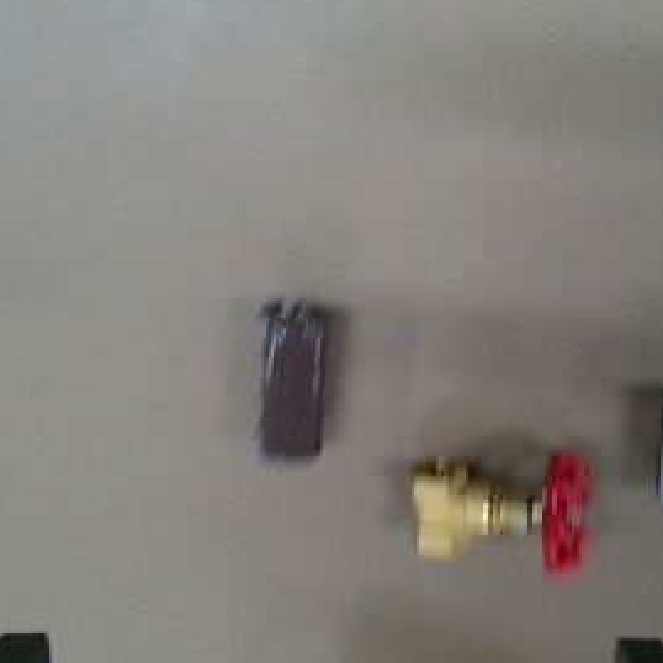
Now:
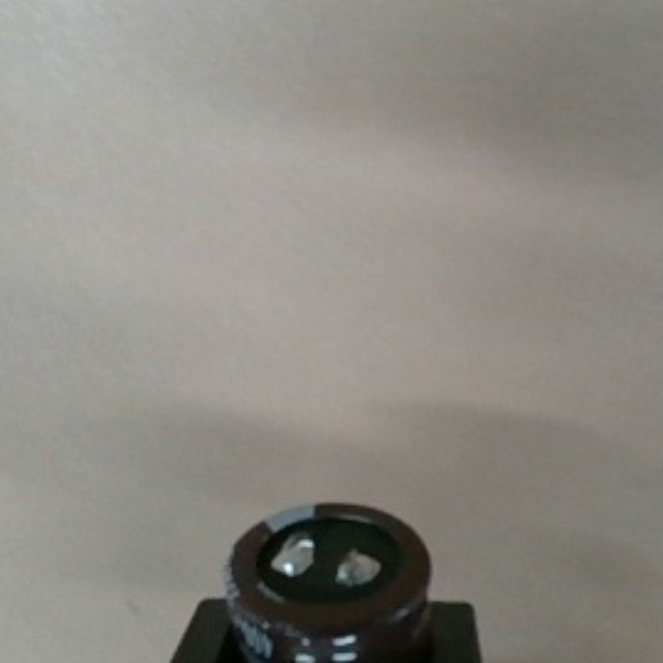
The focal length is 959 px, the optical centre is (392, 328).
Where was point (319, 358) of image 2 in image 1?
[319, 226]
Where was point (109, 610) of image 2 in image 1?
[220, 391]
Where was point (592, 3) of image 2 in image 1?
[431, 25]
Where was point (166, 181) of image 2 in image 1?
[231, 140]
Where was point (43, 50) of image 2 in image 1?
[164, 81]
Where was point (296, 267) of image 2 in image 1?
[302, 178]
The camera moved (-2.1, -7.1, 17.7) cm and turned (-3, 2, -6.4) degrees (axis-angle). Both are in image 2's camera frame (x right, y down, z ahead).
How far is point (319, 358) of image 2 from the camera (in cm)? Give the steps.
Same point in image 1: (319, 226)
Lens distortion: small
Corrected for the turn = (319, 226) rotated by (3, -2, 6.4) degrees = (299, 165)
Disparity in y = 165 - 358 = -193 px
Pixels from centre = 165 - 328 = -163 px
Depth = (focal length * move down - pixels from centre * move ahead) / disparity = (959 * (-7.1) - (-163) * 17.7) / (-193) = (-6808.9 - (-2885.1)) / (-193) = -3923.8 / (-193) = 20.3 cm
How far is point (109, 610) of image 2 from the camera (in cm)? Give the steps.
Same point in image 1: (220, 391)
Lens distortion: small
Corrected for the turn = (220, 391) rotated by (3, -2, 6.4) degrees = (182, 320)
Disparity in y = 320 - 610 = -290 px
Pixels from centre = 320 - 328 = -8 px
Depth = (focal length * move down - pixels from centre * move ahead) / disparity = (959 * (-7.1) - (-8) * 17.7) / (-290) = (-6808.9 - (-141.6)) / (-290) = -6667.3 / (-290) = 23.0 cm
